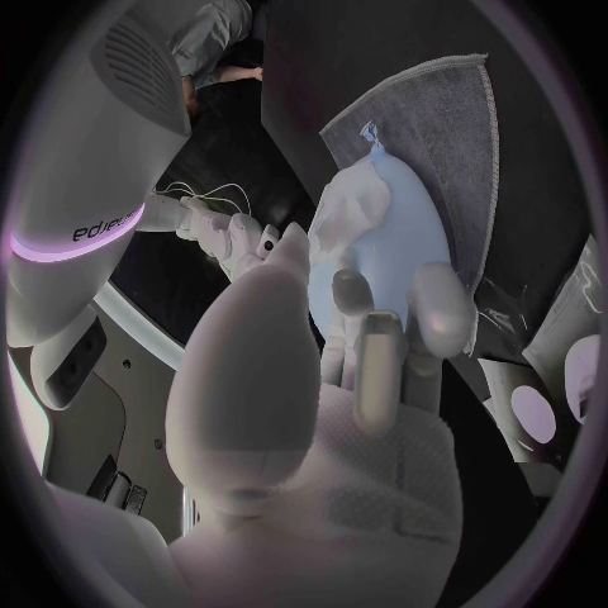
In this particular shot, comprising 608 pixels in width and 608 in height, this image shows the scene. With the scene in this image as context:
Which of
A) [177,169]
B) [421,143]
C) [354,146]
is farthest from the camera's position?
[177,169]

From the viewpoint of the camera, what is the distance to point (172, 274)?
0.989m

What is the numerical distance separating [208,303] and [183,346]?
0.485m

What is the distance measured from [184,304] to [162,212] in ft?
3.190

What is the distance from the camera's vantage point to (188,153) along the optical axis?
2.464 ft

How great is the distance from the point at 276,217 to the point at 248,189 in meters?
0.232

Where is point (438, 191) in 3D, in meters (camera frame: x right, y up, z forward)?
(0.129, 0.088, 0.123)

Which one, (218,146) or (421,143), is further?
(218,146)

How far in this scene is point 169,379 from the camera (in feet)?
3.397

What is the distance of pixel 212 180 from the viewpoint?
867mm

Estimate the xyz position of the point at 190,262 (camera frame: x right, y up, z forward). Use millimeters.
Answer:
(-775, 232, 994)

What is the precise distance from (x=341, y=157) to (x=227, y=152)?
95.9cm

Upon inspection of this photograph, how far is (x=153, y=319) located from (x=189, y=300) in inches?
16.65

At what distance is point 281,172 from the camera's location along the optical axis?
937 millimetres

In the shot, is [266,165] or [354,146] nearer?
[354,146]

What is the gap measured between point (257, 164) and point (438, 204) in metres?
1.058

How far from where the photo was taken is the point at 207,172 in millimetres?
838

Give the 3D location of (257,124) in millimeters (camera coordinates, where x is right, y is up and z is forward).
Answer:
(-283, 856, 777)

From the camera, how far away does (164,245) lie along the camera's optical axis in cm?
89.1

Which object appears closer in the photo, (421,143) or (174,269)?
(421,143)

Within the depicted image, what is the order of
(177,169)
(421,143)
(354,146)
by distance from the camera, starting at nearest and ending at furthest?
(421,143)
(354,146)
(177,169)

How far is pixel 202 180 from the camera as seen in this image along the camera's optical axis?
848 millimetres

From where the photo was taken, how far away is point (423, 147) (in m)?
0.107
